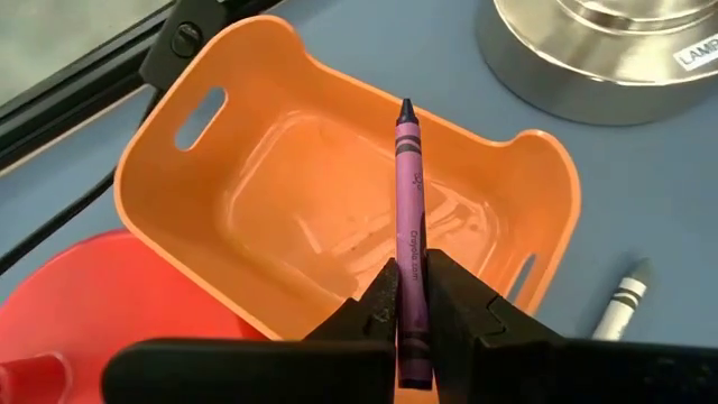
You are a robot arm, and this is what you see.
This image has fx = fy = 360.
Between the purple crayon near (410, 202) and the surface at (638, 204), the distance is 13.0 centimeters.
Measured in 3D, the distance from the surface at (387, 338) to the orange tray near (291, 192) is 14.0 centimeters.
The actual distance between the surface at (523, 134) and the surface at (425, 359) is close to 8.7 centimeters.
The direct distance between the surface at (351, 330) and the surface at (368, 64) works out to 18.0 centimeters.
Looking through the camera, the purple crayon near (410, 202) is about 10.5 centimeters away.
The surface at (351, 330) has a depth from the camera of 6.1 centimeters.
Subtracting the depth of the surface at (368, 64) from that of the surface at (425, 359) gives -12.7 centimeters.
